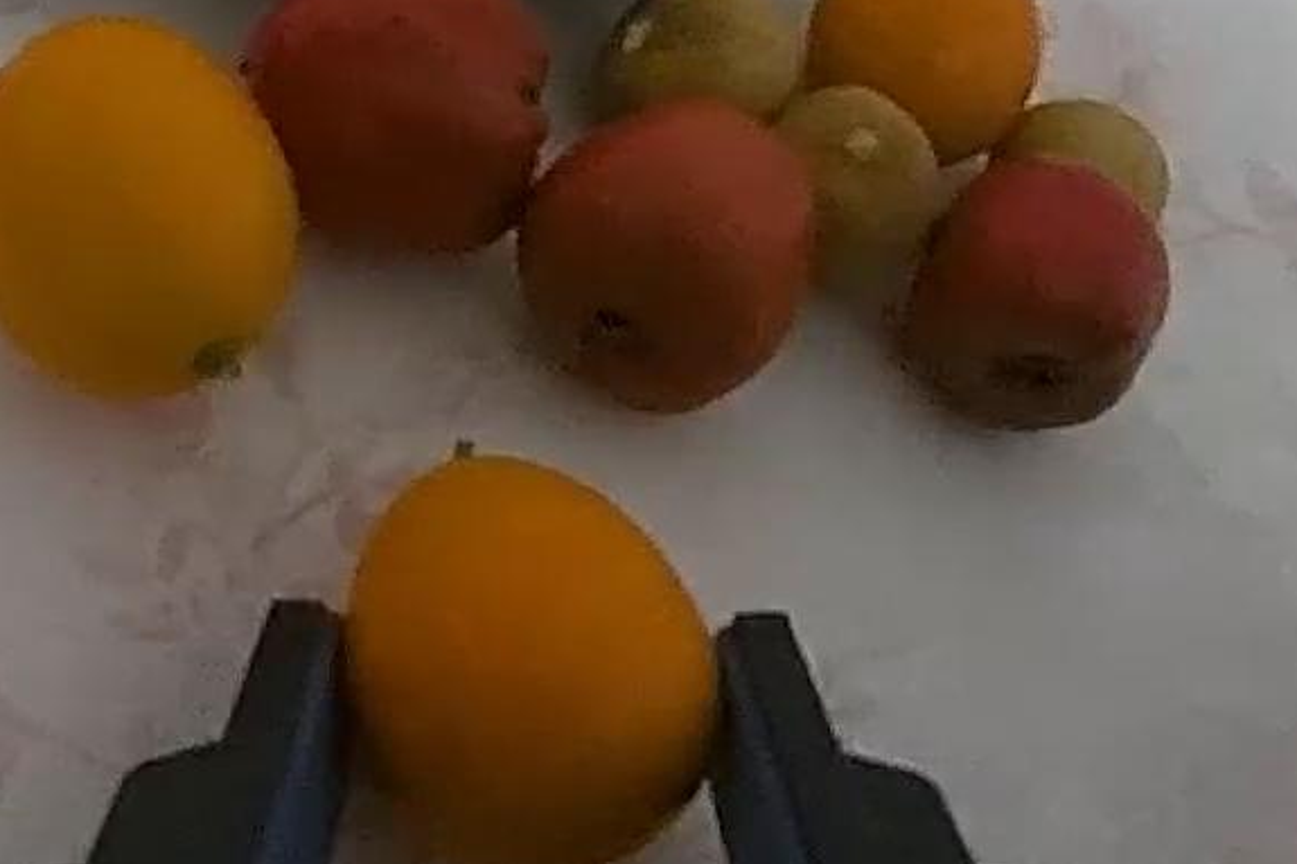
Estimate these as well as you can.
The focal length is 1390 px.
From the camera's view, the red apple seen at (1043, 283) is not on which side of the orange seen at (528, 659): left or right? Left
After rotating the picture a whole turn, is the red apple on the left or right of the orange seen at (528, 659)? Right
